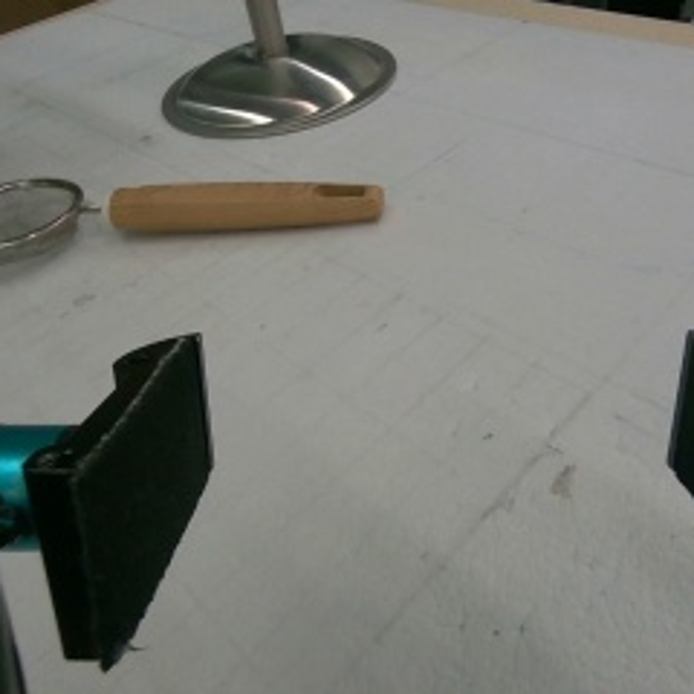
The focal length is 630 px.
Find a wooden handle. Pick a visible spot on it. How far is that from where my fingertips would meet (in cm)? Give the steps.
Where the fingertips would meet: pixel (424, 383), depth ≈ 11.2 cm
Wooden handle: pixel (198, 206), depth ≈ 27.0 cm
Ahead = object depth - fingertip depth = 27.0 - 11.2 = 15.8 cm
Right of the fingertips ≈ -8.5 cm
Down from the fingertips ≈ -6.6 cm
Distance = √(ahead² + right² + down²) = √(15.8² + (-8.5)² + (-6.6)²) = 19.1 cm
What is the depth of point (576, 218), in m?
0.256
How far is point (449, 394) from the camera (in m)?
0.197
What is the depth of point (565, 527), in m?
0.160
